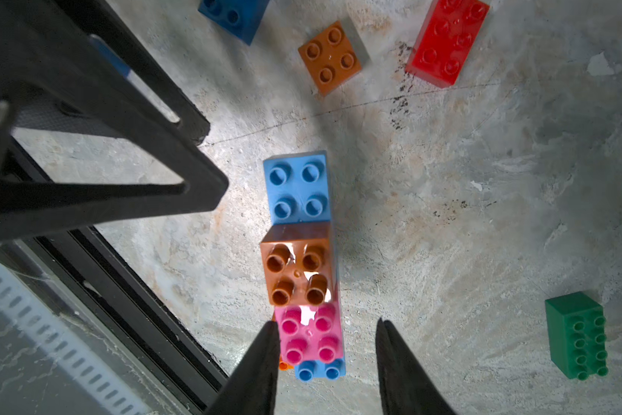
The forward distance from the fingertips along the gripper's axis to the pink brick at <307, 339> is 0.7 inches.
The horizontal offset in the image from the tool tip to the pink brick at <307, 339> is 0.3 inches to the left.
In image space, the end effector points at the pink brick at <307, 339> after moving down.
